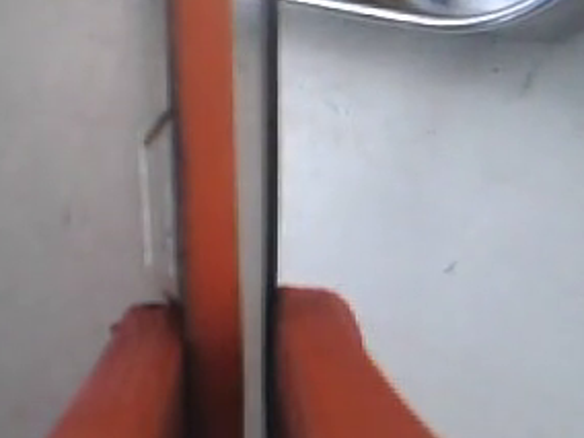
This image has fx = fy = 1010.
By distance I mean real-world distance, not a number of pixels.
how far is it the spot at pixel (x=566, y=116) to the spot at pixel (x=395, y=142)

5.0 cm

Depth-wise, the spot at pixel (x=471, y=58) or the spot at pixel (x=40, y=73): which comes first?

The spot at pixel (x=471, y=58)

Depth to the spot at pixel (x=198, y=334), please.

10.2 cm

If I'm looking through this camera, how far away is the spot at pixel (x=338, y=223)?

31.4 cm

